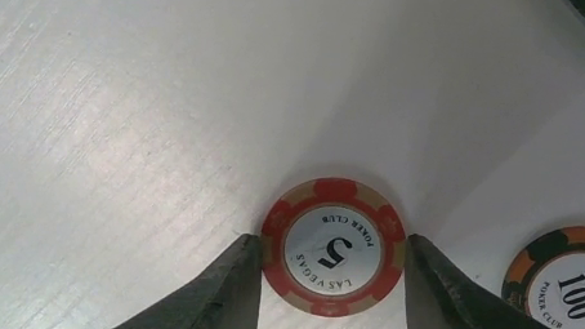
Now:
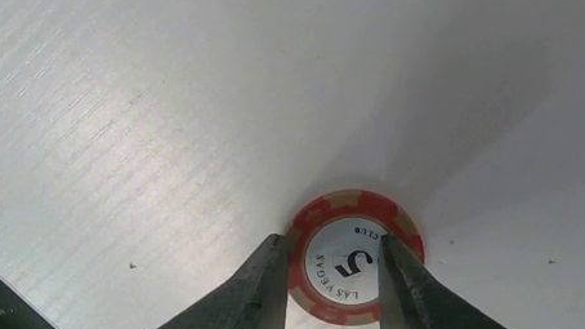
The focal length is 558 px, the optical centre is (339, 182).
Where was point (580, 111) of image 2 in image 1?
[351, 62]
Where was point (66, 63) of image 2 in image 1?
out of view
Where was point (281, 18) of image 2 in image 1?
out of view
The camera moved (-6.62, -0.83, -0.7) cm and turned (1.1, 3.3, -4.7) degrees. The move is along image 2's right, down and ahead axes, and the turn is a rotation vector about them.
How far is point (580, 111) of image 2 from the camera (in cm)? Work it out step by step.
Same point in image 1: (351, 62)
Lens distortion: small
Without the rotation = (351, 62) rotated by (-1.1, -3.3, 4.7) degrees = (328, 73)
Parallax in x = 328 - 580 = -252 px
Pixels from centre = 328 - 339 = -11 px
Depth = (focal length * move right - pixels from centre * move ahead) / parallax = (558 * (-6.62) - (-11) * (-0.7)) / (-252) = (-3693.96 - 7.7) / (-252) = -3701.66 / (-252) = 14.7 cm
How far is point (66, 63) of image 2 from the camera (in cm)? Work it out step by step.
Same point in image 1: out of view, so can't triangulate
Depth by eye ≈ 13.9 cm
